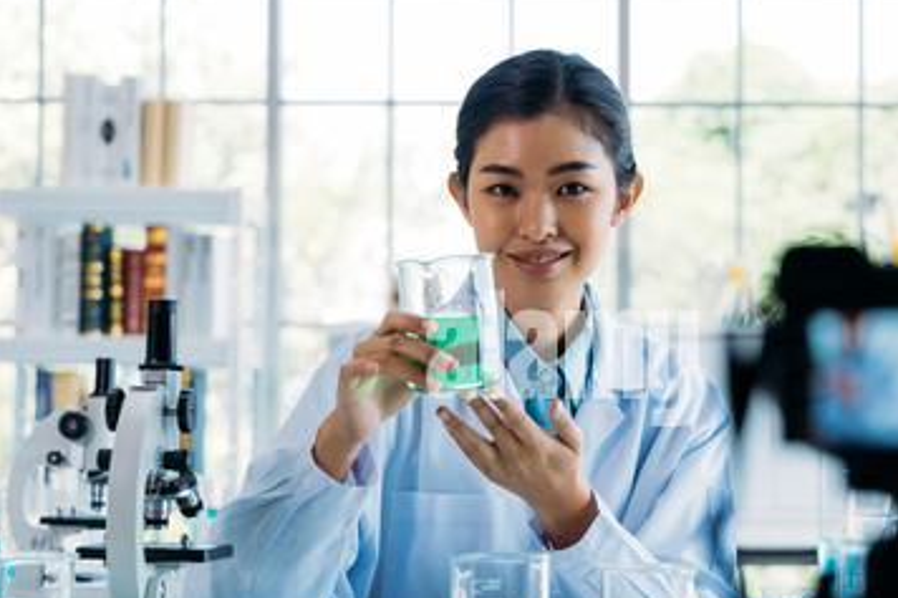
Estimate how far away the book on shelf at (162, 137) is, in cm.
397.3
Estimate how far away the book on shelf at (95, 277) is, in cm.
385.7
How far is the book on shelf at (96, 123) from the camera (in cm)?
395.1
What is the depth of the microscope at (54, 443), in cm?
288.1
